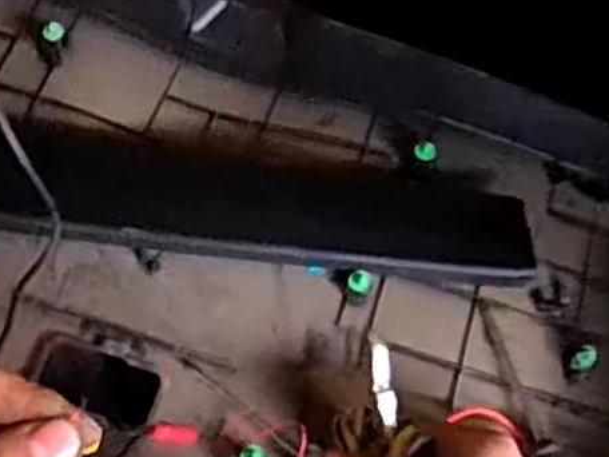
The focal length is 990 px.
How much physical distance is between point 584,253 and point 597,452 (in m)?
0.20

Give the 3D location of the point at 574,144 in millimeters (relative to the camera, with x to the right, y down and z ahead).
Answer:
(244, -74, 922)

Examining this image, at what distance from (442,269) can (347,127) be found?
175 mm

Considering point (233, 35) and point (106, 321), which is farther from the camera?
point (233, 35)

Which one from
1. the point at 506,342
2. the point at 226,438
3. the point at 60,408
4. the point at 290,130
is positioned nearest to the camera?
the point at 60,408

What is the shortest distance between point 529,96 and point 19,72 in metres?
0.47

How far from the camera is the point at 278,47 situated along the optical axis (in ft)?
3.13

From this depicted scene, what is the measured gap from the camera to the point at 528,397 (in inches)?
31.45

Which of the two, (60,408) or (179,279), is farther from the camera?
(179,279)

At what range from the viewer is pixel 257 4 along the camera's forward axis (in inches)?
37.07

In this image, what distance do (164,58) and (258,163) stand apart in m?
0.15

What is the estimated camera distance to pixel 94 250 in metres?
0.80

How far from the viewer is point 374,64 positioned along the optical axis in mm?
954

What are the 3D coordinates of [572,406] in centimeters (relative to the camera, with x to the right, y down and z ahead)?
(21.2, 14.3, 79.4)

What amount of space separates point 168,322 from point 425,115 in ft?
1.05

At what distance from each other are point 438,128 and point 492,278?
17.9cm

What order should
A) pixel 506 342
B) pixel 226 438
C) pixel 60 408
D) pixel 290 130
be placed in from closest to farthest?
pixel 60 408 → pixel 226 438 → pixel 506 342 → pixel 290 130

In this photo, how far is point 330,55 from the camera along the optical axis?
95.6cm

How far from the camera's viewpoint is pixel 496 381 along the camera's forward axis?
80.4cm

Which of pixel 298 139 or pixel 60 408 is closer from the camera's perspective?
pixel 60 408

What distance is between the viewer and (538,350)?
2.729ft

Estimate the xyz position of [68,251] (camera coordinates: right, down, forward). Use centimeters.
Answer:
(-19.2, 1.9, 79.5)

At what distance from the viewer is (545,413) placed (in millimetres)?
788
